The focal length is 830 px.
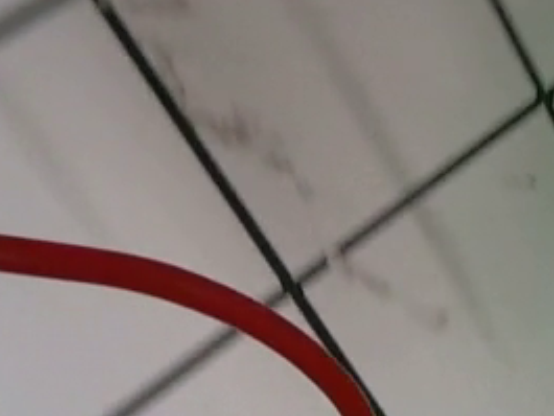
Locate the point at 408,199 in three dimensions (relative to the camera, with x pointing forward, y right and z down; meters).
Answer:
(0.245, 0.040, -0.003)

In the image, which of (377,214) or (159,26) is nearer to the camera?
(159,26)

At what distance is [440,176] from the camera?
24.7cm

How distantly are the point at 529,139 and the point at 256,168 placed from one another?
0.089 metres

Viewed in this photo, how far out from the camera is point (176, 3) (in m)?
0.219

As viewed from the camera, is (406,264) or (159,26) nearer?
(159,26)

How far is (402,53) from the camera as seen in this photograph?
239 mm

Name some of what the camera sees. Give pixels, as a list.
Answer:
- red cable (130,262)

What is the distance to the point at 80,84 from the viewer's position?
0.216 metres

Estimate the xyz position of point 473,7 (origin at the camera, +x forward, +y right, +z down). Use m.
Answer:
(0.243, 0.059, -0.061)

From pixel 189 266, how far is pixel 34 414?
54 millimetres

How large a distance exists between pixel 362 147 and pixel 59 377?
0.338 feet

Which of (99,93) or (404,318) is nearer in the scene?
(99,93)

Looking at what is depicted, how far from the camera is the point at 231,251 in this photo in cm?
23.2

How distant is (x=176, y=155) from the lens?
22.4cm

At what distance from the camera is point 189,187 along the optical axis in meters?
0.227

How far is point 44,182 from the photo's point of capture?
216 millimetres

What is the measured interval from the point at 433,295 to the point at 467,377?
0.099ft
